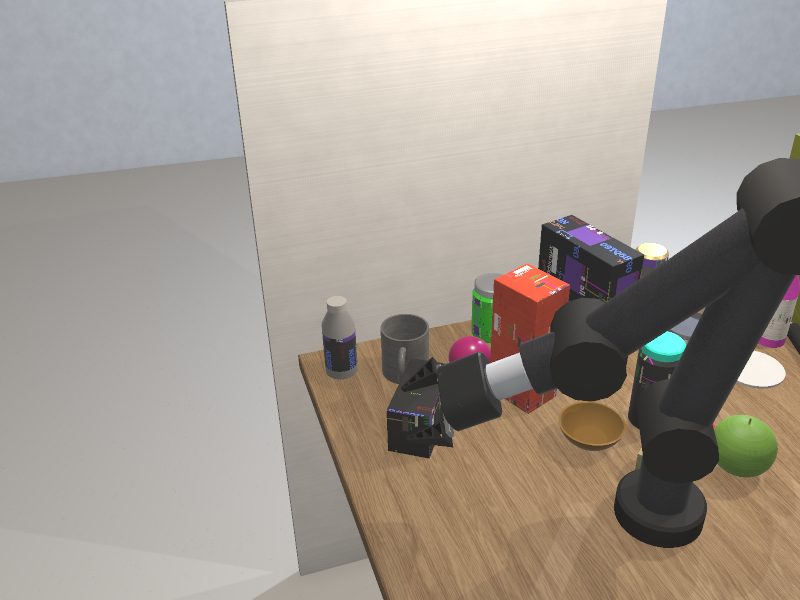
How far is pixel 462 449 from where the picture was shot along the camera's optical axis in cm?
113.7

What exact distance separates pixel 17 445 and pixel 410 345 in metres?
1.798

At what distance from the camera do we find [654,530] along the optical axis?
0.969 meters

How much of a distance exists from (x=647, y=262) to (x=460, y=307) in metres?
0.548

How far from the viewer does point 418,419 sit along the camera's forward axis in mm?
1089

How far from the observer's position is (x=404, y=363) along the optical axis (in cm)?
120.5

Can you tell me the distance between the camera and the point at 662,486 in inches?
37.80

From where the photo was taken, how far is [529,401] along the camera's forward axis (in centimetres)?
118.3

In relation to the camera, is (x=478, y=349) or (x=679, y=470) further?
(x=478, y=349)

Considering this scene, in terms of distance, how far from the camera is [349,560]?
2100 millimetres

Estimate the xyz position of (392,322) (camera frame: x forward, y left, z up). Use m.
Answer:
(1.278, 0.012, -0.035)

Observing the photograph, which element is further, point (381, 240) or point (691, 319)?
point (381, 240)

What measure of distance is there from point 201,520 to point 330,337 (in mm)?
1225

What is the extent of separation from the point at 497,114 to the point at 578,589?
0.941 metres

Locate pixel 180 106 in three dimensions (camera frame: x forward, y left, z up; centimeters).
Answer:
(421.1, 113.4, 100.0)

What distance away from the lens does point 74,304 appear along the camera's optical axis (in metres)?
3.191

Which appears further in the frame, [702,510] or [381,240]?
[381,240]

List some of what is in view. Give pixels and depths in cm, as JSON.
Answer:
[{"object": "box", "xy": [412, 414], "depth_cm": 108.8}, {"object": "bowl", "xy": [591, 425], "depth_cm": 116.6}]
